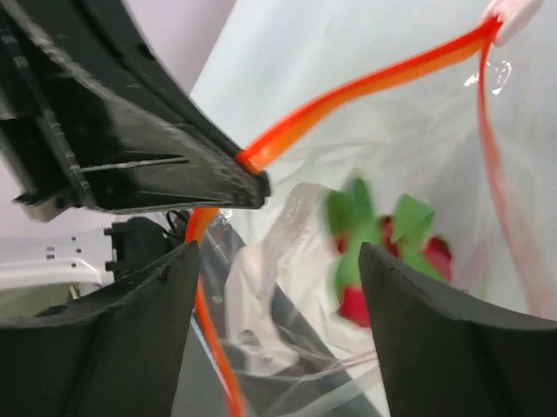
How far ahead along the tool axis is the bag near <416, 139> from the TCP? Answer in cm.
About 20.1 cm along the axis.

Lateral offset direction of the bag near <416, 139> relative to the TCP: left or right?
Should be right.

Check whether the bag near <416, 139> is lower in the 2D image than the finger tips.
No.

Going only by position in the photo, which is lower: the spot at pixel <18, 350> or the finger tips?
In the photo, the spot at pixel <18, 350> appears lower than the finger tips.

